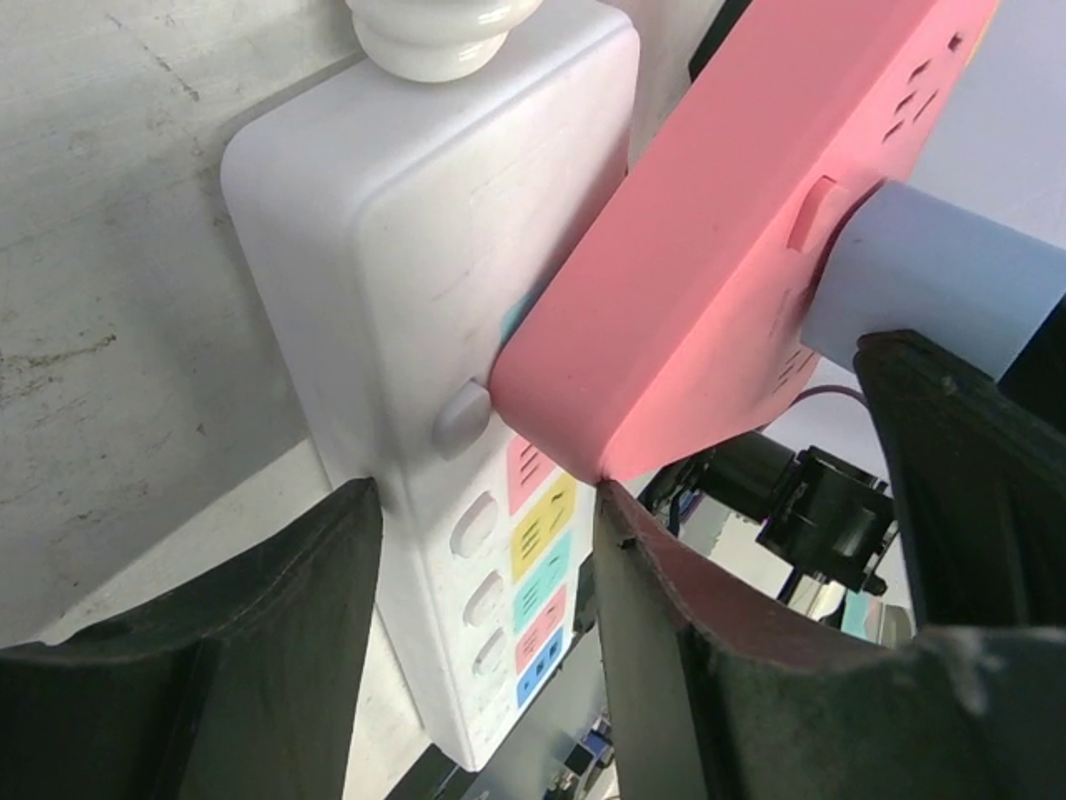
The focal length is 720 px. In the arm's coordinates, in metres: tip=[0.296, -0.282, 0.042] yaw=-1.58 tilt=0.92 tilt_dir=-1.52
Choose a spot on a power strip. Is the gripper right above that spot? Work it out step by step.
Power strip: at (418, 192)
Spot straight below the gripper: (451, 471)
Error right in the image ≈ -0.002 m
Error up in the image ≈ 0.068 m
Image right, in the arm's axes = (cos(yaw), sin(yaw)) = (cos(-1.58), sin(-1.58)) = (-0.009, -1.000)
Image up, in the arm's axes = (-sin(yaw), cos(yaw)) = (1.000, -0.009)
Move = error right × image right + error up × image up = -0.002 × (-0.009, -1.000) + 0.068 × (1.000, -0.009) = (0.068, 0.001) m
Target = tip + move = (0.296, -0.282) + (0.068, 0.001) = (0.364, -0.281) m
Length of the move = √(0.068² + 0.001²) = 0.068 m
Lined up (within 0.02 m)? 0.068 ≥ 0.02, so no
